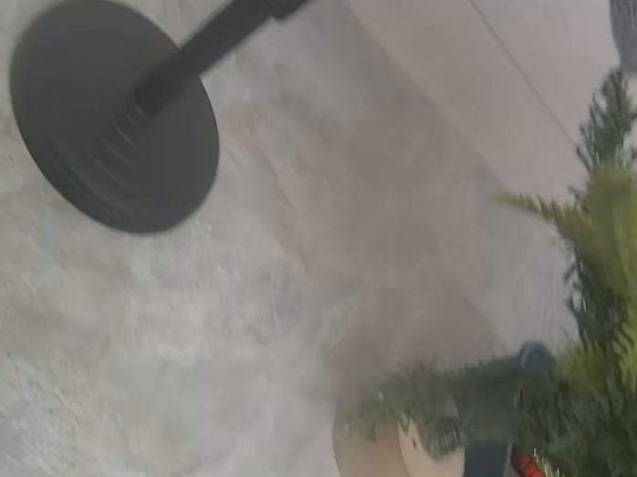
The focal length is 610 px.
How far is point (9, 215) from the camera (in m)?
0.260
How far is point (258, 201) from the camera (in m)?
0.375
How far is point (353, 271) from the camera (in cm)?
42.7
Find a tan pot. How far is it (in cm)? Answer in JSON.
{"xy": [393, 476], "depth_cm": 35.3}
